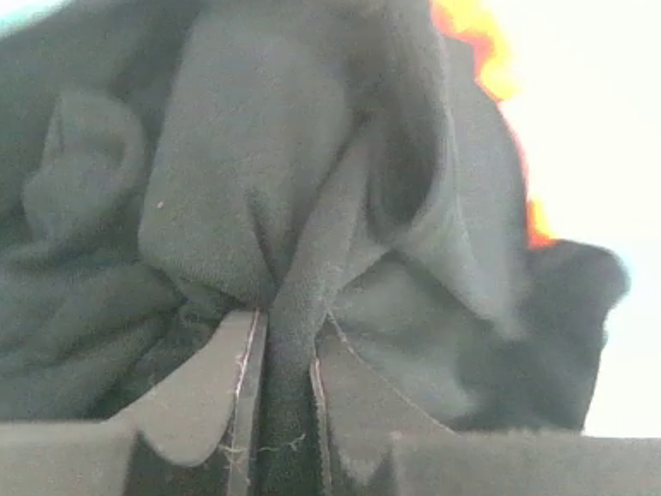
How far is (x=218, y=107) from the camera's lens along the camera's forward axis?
0.161 meters

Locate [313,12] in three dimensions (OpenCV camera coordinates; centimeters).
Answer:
(-0.5, -6.3, 17.9)

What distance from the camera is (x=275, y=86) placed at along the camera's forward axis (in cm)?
16.4

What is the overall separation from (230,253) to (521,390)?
0.706 ft

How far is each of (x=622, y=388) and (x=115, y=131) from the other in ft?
1.075

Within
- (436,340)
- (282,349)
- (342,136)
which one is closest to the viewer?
(282,349)

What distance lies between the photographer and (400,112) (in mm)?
165

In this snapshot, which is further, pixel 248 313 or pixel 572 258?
pixel 572 258

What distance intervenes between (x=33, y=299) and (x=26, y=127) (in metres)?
0.065

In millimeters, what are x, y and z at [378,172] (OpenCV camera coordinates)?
(11, -18, 161)

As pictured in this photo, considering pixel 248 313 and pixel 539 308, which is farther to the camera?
pixel 539 308

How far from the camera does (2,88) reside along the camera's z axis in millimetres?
200

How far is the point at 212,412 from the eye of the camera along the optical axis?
0.088m

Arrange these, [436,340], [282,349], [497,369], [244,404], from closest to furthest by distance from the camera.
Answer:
[244,404] → [282,349] → [436,340] → [497,369]

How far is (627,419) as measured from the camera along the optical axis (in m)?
0.391

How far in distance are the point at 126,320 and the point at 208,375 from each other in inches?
2.65

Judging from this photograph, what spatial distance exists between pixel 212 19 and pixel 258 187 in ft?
0.188

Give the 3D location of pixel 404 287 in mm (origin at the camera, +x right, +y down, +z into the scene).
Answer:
(22, 12, 207)

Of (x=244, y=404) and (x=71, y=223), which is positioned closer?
(x=244, y=404)

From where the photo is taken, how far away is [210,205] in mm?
151

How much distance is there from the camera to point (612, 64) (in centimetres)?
32.0

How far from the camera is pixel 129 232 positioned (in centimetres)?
17.4
